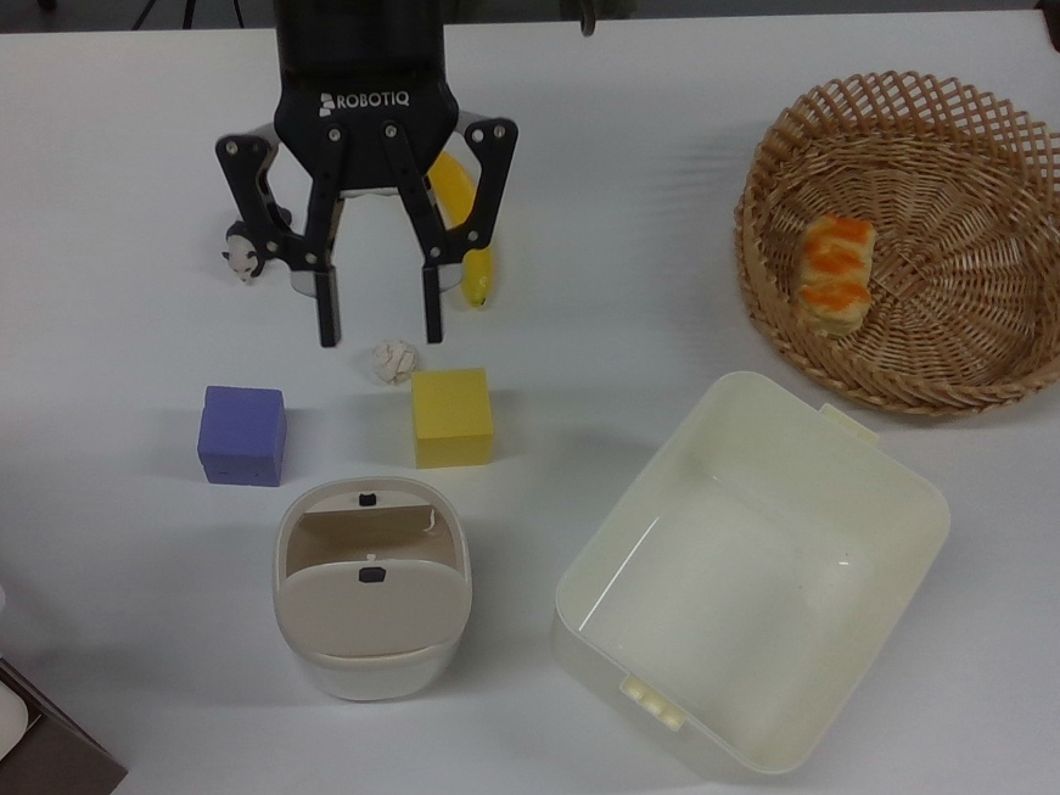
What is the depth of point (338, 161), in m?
0.483
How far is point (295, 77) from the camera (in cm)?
48.1
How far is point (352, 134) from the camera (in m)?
0.485
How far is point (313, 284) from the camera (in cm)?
51.2
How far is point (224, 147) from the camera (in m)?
0.490
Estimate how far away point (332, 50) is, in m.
0.451
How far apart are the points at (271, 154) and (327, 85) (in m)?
0.043
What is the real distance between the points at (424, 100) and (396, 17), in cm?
4.0
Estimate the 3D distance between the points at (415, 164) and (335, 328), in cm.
9.0
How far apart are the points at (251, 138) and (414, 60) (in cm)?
8.7
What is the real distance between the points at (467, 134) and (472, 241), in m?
0.048
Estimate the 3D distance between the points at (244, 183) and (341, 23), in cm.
8.8
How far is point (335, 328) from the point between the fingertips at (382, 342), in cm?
2.4
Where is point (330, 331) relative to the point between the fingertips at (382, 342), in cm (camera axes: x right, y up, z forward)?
-2.4, 0.5, -0.9
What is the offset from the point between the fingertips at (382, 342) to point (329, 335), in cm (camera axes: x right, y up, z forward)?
-2.5, 0.3, -1.0
